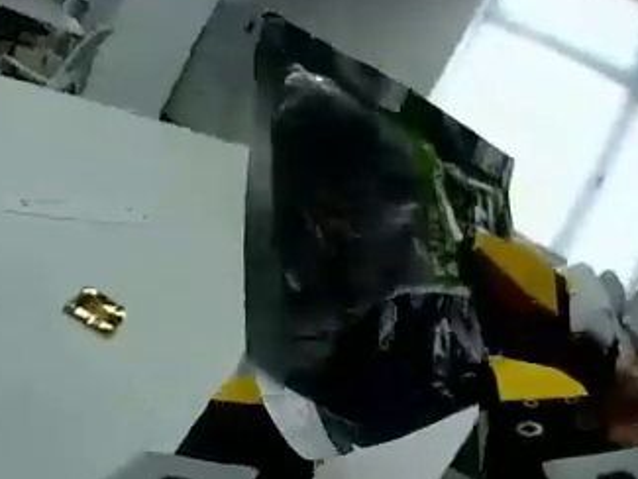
- I'm trying to figure out if the surface at (71, 346) or the small gold packet at (95, 313) is closer to the camera. Which?
- The surface at (71, 346) is in front.
- What's the front-to-back distance from the surface at (558, 234) to the surface at (220, 67), relative to the camera? Roughly is fine.
- 1.3 meters.
- How far does the camera sit from the surface at (466, 110)? Roughly is fine.
- 2.4 meters, roughly.
- What distance separates the surface at (558, 234) from the surface at (466, 110)? Roughly is fine.
- Looks like 1.0 meters.
- What depth does the camera see the surface at (631, 315) at? Roughly is fine.
- Maybe 1.9 meters.
- Tell me the distance from the viewpoint to the surface at (576, 165). Roughly is fine.
- It's about 2.1 meters away.
- Is distance camera to the surface at (623, 199) smaller than 1 meter? (yes/no)
- no
